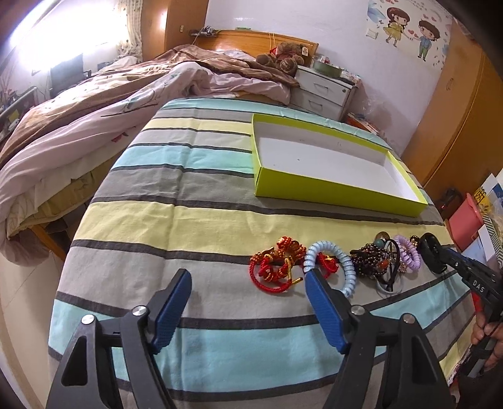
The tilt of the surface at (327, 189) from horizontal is 86°.
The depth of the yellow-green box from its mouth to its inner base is 3.0 centimeters.
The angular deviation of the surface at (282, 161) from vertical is 87°.
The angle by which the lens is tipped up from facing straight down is 45°.
